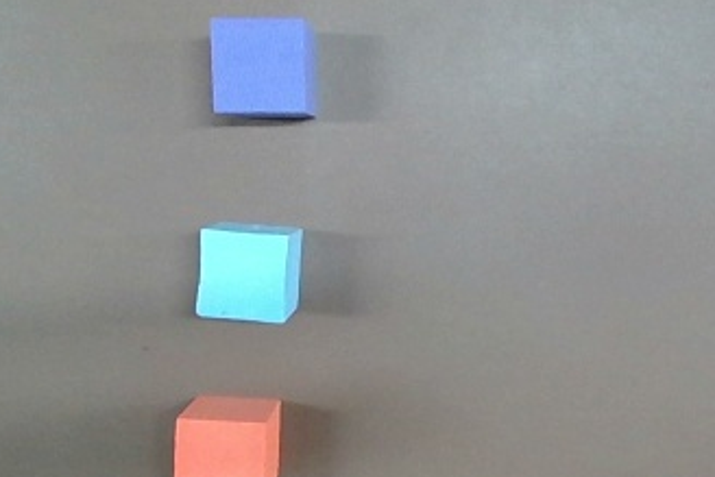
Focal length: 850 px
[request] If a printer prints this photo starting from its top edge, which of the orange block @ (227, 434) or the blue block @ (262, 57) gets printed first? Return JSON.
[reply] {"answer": "the blue block"}
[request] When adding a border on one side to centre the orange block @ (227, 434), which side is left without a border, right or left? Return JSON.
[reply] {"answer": "right"}
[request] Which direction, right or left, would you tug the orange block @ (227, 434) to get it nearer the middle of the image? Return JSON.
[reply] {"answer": "right"}
